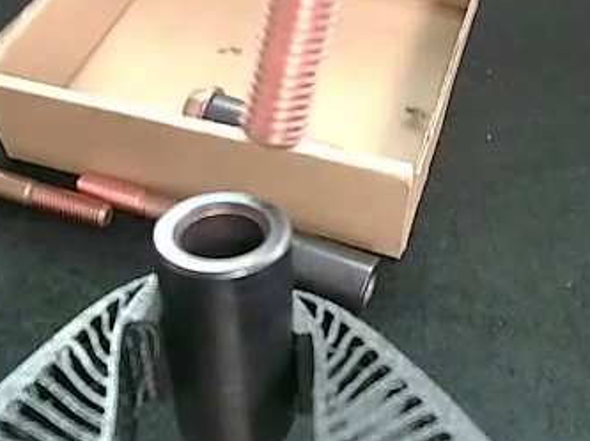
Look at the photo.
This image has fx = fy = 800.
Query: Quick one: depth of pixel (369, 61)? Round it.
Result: 34cm
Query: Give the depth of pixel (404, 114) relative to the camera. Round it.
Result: 32cm
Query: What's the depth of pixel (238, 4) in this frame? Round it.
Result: 37cm
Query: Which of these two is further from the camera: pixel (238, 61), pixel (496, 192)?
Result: Pixel (238, 61)
